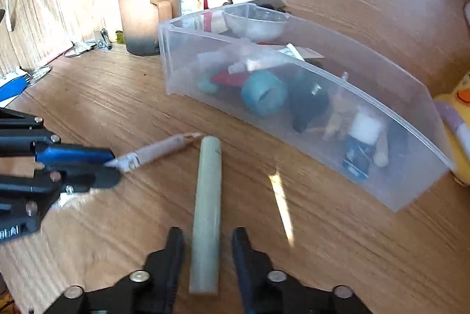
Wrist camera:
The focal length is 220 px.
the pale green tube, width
~0.016 m
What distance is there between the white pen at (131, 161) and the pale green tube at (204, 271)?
~0.092 m
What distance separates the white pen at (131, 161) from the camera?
~0.153 m
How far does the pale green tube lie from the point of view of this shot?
~0.112 m
